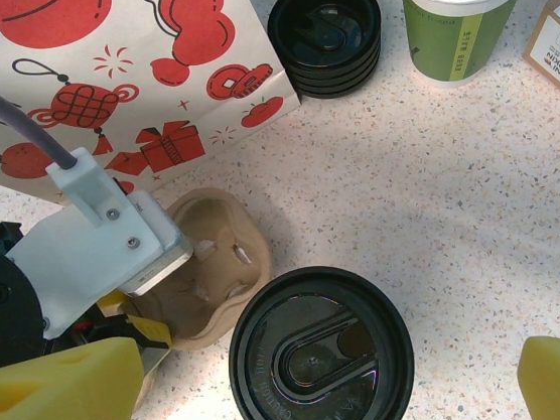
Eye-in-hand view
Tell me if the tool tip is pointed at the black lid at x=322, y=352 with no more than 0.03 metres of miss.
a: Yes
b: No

b

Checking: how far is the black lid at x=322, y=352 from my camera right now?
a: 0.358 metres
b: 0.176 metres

b

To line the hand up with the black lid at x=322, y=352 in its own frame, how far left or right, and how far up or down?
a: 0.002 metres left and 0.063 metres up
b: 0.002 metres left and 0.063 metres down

b

